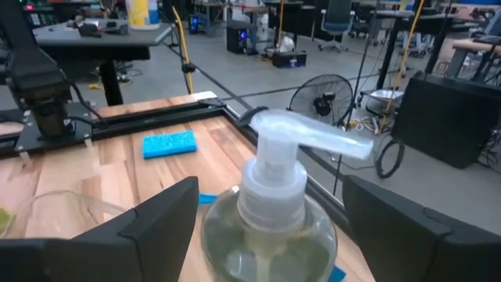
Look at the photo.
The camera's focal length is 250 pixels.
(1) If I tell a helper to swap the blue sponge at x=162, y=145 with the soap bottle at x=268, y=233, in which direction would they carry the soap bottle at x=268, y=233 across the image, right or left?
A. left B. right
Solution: A
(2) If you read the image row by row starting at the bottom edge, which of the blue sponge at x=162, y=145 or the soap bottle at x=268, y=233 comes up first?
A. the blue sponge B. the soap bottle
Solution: B
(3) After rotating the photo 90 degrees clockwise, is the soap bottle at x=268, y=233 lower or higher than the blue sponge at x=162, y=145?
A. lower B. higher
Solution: A
